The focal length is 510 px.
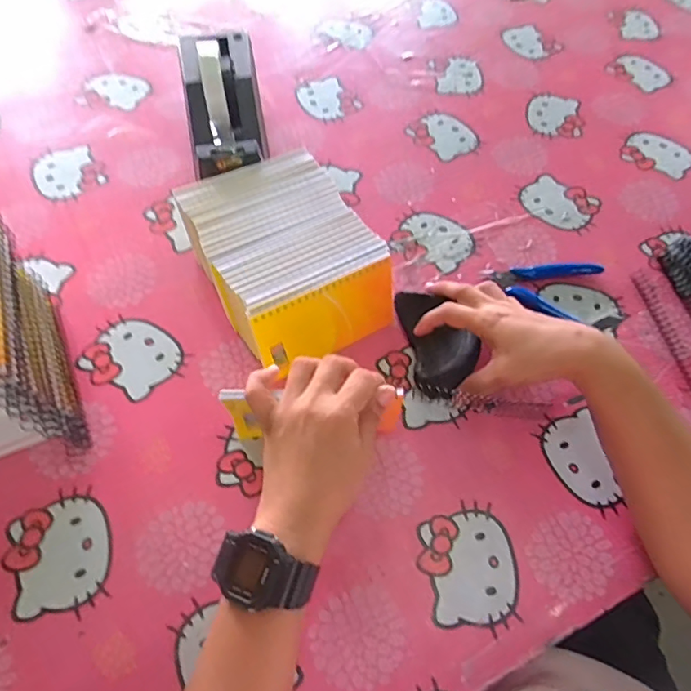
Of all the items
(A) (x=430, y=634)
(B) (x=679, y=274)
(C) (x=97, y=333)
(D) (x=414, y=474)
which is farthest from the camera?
(B) (x=679, y=274)

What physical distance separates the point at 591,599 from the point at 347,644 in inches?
7.30

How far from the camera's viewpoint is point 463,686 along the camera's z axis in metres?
0.35

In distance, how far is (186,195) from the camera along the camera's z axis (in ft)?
1.48

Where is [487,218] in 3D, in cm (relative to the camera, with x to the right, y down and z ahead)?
(15.5, -13.9, 55.7)

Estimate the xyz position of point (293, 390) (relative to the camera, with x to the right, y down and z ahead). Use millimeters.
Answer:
(-35, 30, 347)

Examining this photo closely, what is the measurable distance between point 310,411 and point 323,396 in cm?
1.4

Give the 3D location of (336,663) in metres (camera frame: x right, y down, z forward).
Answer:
(-0.006, 0.222, 0.354)

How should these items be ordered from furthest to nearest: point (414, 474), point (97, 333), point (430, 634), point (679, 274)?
point (679, 274), point (97, 333), point (414, 474), point (430, 634)

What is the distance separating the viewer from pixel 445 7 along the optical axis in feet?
2.49

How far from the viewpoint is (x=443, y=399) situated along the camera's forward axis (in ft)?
1.46

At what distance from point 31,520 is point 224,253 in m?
0.26

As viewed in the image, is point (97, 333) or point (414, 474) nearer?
point (414, 474)

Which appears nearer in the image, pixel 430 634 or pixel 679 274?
pixel 430 634

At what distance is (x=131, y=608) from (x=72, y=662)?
46mm

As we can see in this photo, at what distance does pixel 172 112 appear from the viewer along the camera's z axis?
0.62m

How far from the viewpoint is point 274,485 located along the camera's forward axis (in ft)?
1.08

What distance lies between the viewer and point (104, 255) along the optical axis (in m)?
0.51

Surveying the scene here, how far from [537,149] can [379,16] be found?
1.072ft

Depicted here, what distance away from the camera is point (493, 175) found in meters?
0.59

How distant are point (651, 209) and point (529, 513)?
0.39 m

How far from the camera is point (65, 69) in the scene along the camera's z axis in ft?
2.12

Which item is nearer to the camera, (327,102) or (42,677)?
(42,677)
